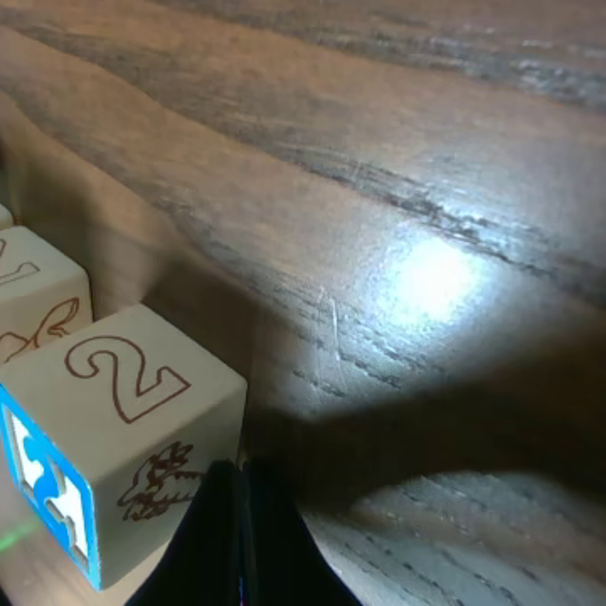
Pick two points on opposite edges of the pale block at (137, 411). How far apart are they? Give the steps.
Physical size ≈ 4.1 cm
Endpoints: (27, 499), (210, 354)
Apparent size = √((210 − 27)² + (499 − 354)²) = 233 px
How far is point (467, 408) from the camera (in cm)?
6.0
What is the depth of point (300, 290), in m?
0.072
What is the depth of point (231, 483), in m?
0.083
